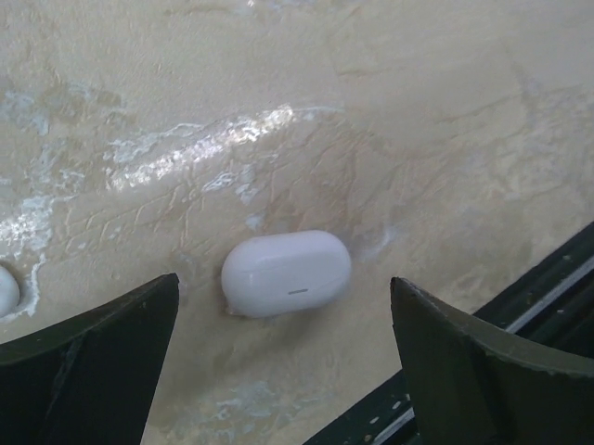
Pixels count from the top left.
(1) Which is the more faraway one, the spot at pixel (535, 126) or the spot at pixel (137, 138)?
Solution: The spot at pixel (535, 126).
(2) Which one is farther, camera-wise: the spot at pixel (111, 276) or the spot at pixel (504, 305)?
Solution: The spot at pixel (504, 305).
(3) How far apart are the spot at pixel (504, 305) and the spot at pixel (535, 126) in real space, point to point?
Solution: 0.134 m.
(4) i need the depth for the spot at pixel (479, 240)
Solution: 0.246 m.
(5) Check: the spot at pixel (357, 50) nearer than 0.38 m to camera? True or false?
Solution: True.
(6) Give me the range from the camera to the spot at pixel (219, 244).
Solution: 0.186 m.
